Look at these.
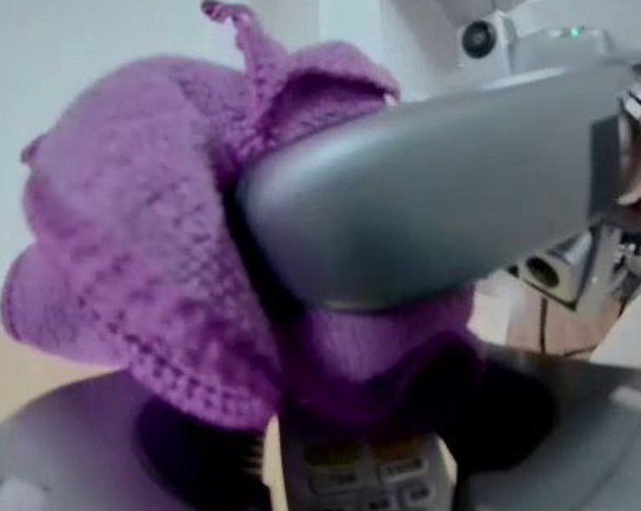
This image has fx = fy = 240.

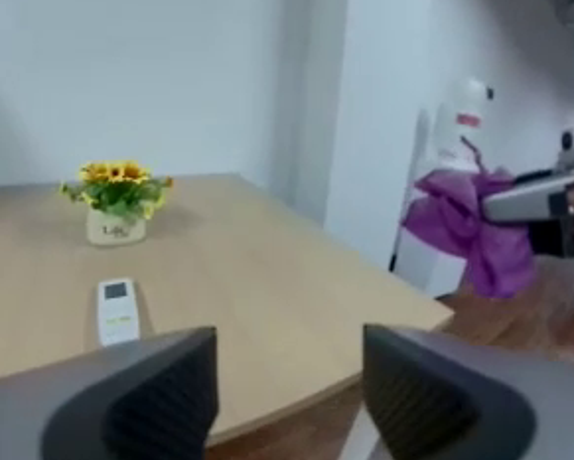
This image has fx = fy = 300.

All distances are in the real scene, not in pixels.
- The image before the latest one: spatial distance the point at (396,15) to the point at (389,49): 326 mm.
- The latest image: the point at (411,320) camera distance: 429 mm.
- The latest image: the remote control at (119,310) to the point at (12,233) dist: 410 mm.
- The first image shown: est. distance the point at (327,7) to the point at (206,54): 507 mm.
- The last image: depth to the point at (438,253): 1444 mm.
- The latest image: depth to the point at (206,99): 990 mm.
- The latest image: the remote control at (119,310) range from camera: 369 mm.
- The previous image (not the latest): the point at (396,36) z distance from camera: 1300 mm.
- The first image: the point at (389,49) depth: 1299 mm.
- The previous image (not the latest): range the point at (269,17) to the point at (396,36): 1134 mm.
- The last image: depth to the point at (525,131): 2294 mm.
